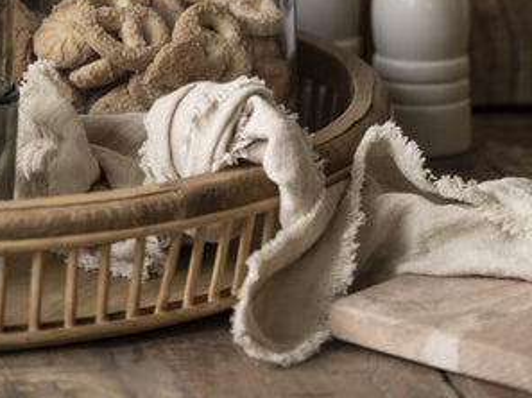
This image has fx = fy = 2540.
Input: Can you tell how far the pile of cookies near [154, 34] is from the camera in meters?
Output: about 1.30m
